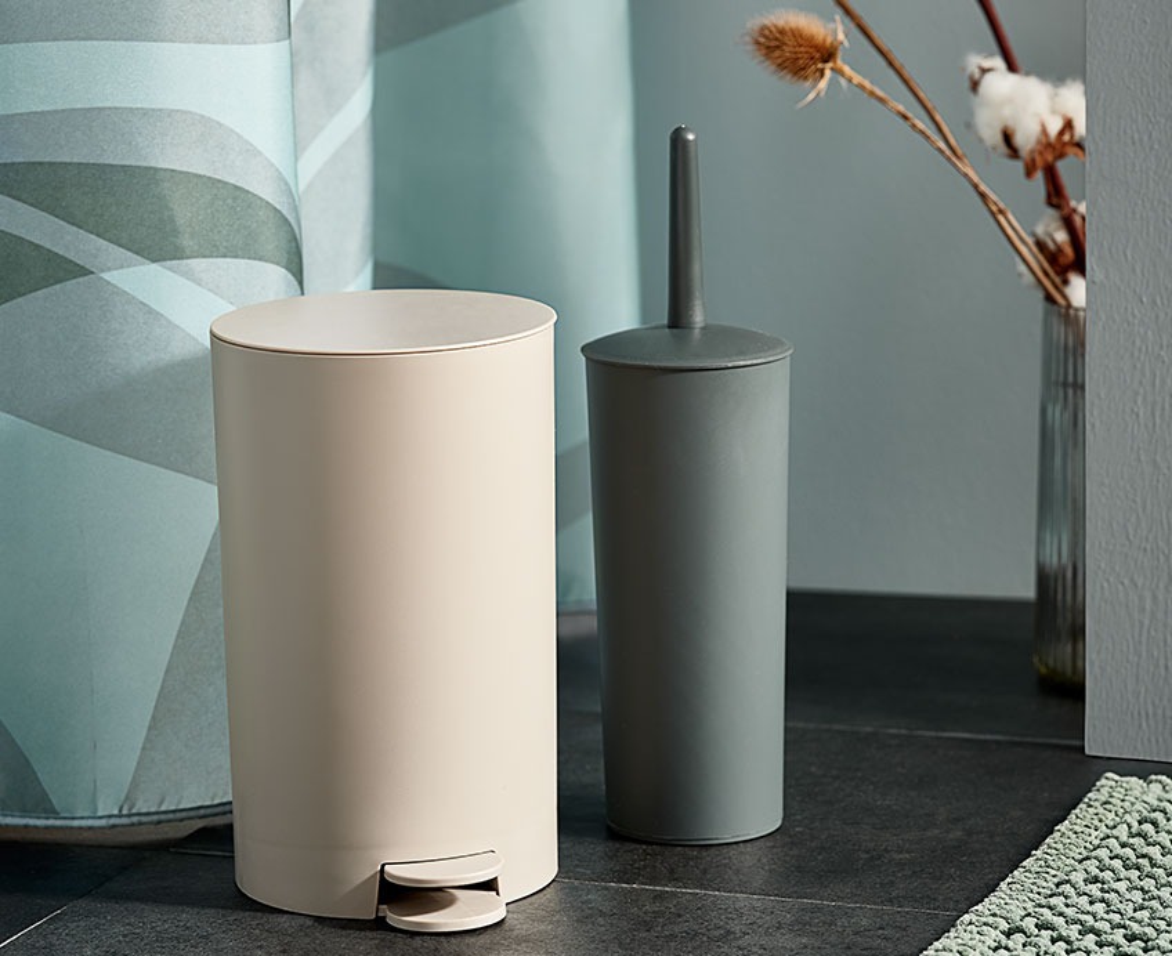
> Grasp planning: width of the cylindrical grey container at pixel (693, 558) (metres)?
0.094 metres
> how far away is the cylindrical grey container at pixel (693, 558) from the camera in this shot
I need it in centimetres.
148.3 centimetres
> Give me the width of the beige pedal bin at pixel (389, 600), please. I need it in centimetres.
15.9 centimetres
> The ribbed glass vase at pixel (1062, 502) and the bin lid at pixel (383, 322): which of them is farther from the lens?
the ribbed glass vase
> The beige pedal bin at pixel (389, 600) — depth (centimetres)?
139.5 centimetres
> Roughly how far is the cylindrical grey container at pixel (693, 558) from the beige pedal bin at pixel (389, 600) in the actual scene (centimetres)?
17.5 centimetres
